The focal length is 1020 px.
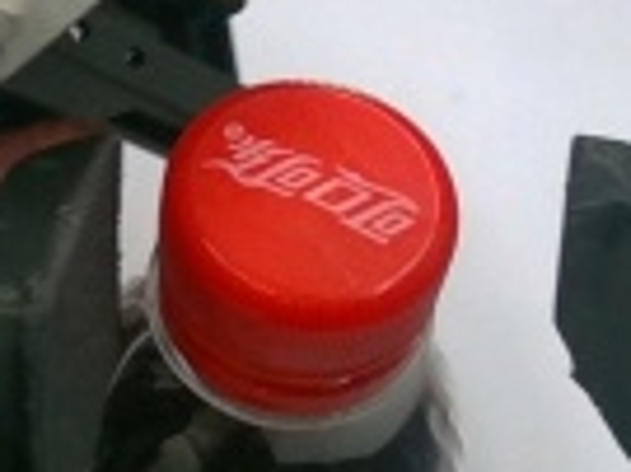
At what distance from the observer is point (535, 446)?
1.007ft

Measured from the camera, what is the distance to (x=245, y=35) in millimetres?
372

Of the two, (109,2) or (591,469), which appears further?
(591,469)

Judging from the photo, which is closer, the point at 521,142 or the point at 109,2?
the point at 109,2

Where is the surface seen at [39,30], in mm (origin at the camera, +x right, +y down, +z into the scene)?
(-18, -13, 65)

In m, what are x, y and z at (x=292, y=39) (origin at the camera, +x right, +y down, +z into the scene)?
(-0.009, -0.073, 0.374)

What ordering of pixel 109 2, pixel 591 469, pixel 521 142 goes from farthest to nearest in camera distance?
pixel 521 142 → pixel 591 469 → pixel 109 2

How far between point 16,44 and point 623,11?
37.7cm

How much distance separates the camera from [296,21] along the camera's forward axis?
37.9 centimetres

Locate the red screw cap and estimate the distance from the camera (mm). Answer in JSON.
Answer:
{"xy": [306, 231], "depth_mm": 86}

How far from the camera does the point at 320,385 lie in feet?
0.297

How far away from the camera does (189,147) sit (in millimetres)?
89

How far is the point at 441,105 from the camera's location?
0.368 metres

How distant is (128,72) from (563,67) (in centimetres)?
26.9

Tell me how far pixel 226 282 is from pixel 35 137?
10.3 cm

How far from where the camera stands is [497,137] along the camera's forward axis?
0.364 meters

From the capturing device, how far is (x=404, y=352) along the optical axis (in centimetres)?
9.5

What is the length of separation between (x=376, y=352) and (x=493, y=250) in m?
0.255
